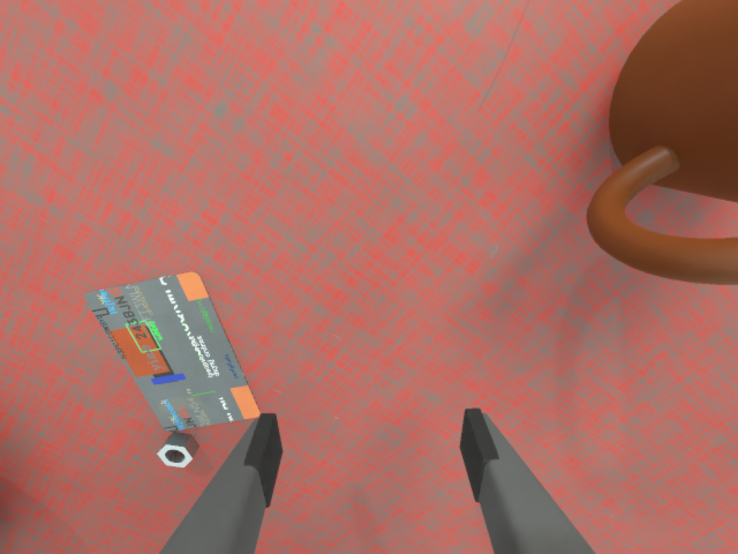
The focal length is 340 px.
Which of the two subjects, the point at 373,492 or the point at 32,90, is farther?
the point at 373,492

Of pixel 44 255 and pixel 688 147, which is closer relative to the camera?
pixel 688 147

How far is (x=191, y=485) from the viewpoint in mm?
204

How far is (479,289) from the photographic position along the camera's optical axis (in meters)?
0.154

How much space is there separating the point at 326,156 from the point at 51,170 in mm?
105

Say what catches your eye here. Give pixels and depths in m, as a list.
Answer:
- nut [180,443]: 0.181 m
- card [175,350]: 0.164 m

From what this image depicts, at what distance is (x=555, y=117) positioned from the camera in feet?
0.412

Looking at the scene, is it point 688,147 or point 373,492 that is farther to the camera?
point 373,492

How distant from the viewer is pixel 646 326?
16.3 cm

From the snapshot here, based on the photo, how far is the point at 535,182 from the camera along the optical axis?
0.135 metres

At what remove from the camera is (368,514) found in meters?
0.218

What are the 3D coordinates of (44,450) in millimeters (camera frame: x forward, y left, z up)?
(191, 181, -97)

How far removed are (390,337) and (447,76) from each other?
0.360 feet

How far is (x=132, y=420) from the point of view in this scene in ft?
0.599

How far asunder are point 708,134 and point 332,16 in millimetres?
115

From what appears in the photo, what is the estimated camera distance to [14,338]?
0.161 metres

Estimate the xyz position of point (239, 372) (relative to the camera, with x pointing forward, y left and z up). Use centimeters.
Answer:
(17.0, 6.4, -4.7)

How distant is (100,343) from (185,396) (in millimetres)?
46
